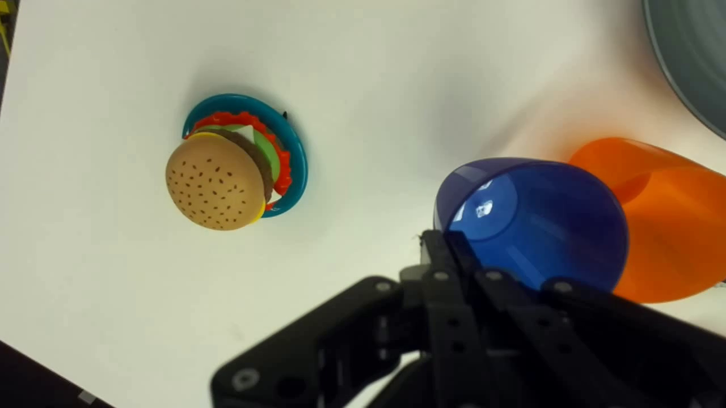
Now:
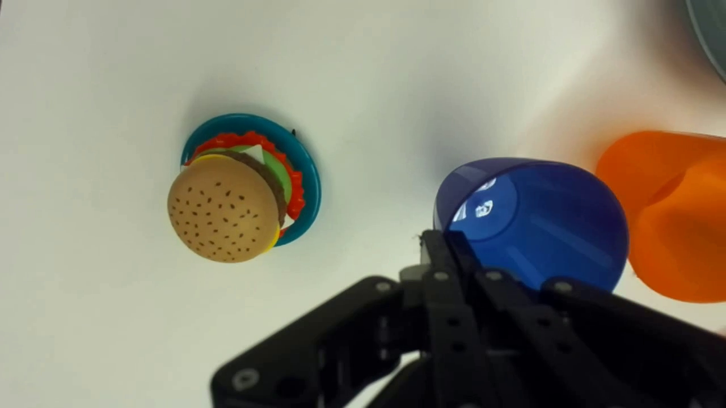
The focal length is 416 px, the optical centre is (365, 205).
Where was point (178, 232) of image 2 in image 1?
[174, 200]
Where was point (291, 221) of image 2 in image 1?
[278, 196]
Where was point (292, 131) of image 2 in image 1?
[284, 114]
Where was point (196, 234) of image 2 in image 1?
[189, 203]
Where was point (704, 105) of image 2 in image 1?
[672, 116]
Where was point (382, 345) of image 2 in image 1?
on the gripper
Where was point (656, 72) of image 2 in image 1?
[628, 82]
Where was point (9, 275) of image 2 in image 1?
[31, 223]
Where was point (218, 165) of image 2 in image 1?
[210, 143]
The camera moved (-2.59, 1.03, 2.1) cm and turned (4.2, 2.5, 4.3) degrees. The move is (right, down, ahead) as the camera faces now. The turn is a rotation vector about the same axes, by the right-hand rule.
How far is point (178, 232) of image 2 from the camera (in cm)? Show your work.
Match in image 1: (174, 200)
Lens distortion: small
With the camera's turn undone = (174, 200) rotated by (-4.2, -2.5, -4.3) degrees = (152, 246)
Disparity in x = 152 − 178 = -26 px
Pixels from centre = 152 − 365 = -213 px
Depth = (focal length × move right − pixels from centre × move ahead) ÷ disparity = (416 × (-2.59) − (-213) × 2.1) ÷ (-26) = (-1077.44 − (-447.3)) ÷ (-26) = -630.14 ÷ (-26) = 24.2 cm
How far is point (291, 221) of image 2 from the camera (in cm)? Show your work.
Match in image 1: (278, 196)
Lens distortion: small
With the camera's turn undone = (278, 196) rotated by (-4.2, -2.5, -4.3) degrees = (259, 234)
Disparity in x = 259 − 291 = -32 px
Pixels from centre = 259 − 365 = -106 px
Depth = (focal length × move right − pixels from centre × move ahead) ÷ disparity = (416 × (-2.59) − (-106) × 2.1) ÷ (-32) = (-1077.44 − (-222.6)) ÷ (-32) = -854.84 ÷ (-32) = 26.7 cm
